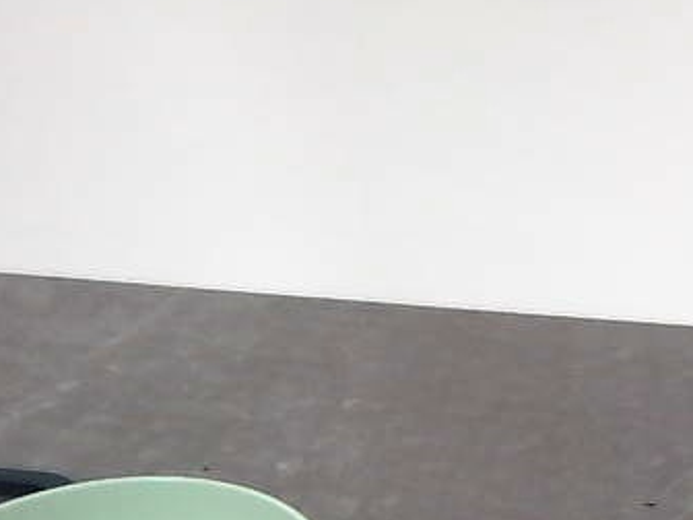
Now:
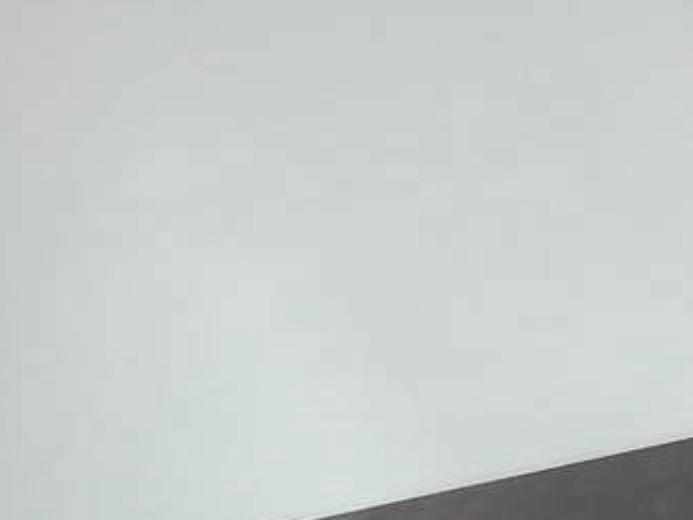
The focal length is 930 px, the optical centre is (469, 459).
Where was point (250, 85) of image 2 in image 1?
out of view
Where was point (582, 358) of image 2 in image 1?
[543, 203]
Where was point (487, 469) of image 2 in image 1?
[411, 292]
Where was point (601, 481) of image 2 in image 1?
[524, 334]
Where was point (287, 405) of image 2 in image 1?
[219, 154]
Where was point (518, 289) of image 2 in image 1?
[501, 107]
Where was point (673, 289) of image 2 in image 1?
[655, 159]
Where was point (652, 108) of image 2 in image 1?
out of view
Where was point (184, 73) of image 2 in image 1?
out of view
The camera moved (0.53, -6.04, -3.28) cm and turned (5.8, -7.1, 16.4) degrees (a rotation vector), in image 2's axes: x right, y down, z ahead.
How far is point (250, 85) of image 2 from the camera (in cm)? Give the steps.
Match in image 1: out of view, so can't triangulate
Depth ≈ 67.5 cm
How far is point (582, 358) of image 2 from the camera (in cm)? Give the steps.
Match in image 1: (543, 203)
Lens distortion: small
With the camera's turn undone = (543, 203) rotated by (-5.8, 7.1, -16.4) degrees = (594, 272)
Shift in y = 272 - 358 = -86 px
Pixels from centre = 272 - 459 = -187 px
Depth = (focal length * move down - pixels from centre * move ahead) / shift = (930 * (-6.04) - (-187) * (-3.28)) / (-86) = (-5617.2 - 613.36) / (-86) = -6230.56 / (-86) = 72.4 cm
